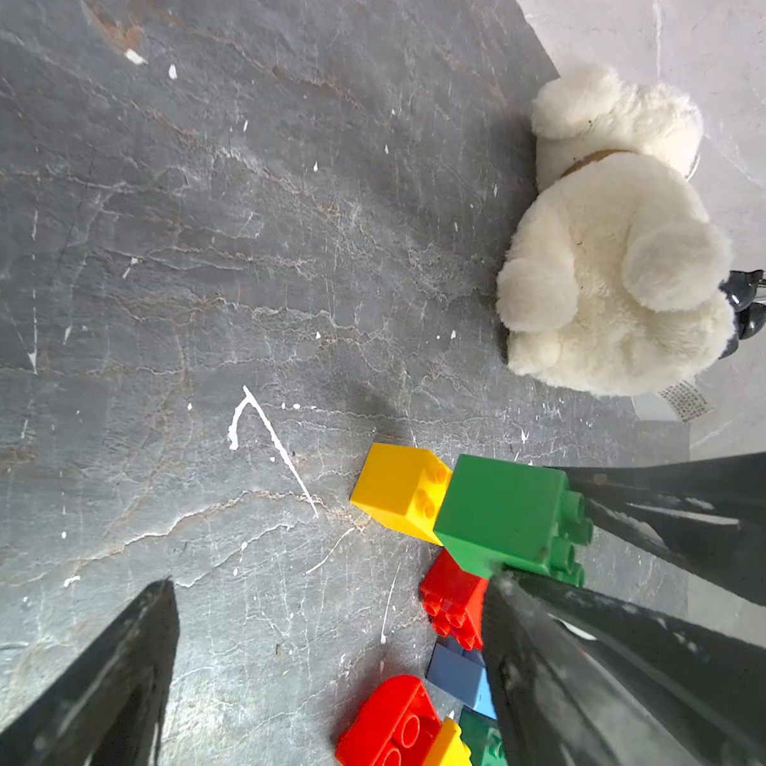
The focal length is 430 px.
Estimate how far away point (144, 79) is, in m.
0.166
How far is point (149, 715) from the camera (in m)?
0.083
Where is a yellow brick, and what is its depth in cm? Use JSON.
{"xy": [404, 477], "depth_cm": 20.7}
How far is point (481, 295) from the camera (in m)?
0.308
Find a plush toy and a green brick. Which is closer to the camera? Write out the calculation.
Plush toy: pixel (617, 315), depth ≈ 28.4 cm
Green brick: pixel (510, 519), depth ≈ 14.8 cm
Compare the depths: 14.8 < 28.4
Closer: green brick
